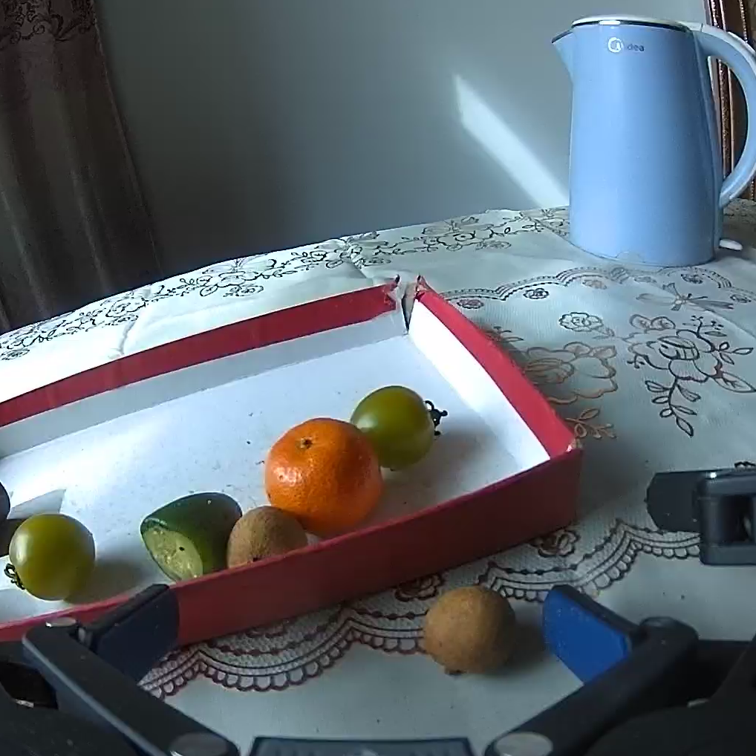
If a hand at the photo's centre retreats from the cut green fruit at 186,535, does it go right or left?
Right
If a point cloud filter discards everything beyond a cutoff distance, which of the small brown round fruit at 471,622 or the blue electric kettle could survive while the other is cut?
The small brown round fruit
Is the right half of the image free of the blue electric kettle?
No
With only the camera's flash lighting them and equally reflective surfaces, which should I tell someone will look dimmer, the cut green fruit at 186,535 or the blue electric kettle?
The blue electric kettle
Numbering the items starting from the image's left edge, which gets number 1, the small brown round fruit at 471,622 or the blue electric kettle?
The small brown round fruit
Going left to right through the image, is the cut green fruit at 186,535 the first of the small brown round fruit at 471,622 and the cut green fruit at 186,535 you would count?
Yes
